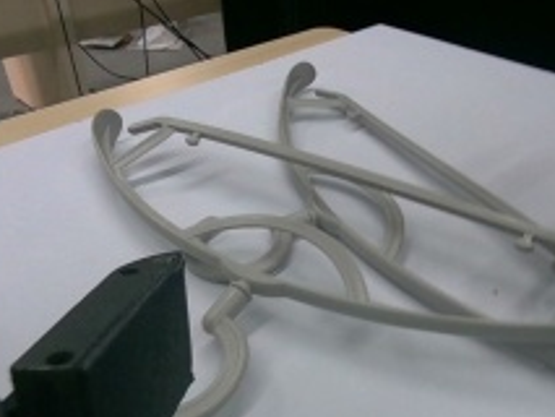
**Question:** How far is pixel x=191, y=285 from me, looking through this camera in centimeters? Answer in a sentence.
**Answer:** I'd estimate 32.0 cm.

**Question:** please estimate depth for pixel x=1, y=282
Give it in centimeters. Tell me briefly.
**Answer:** Around 32.7 cm.

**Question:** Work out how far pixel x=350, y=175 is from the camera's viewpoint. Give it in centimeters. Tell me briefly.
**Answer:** Roughly 37.2 cm from the viewpoint.

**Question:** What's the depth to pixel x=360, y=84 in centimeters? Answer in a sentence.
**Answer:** I'd estimate 54.5 cm.

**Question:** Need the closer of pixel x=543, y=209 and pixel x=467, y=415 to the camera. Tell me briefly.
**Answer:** Closer: pixel x=467, y=415

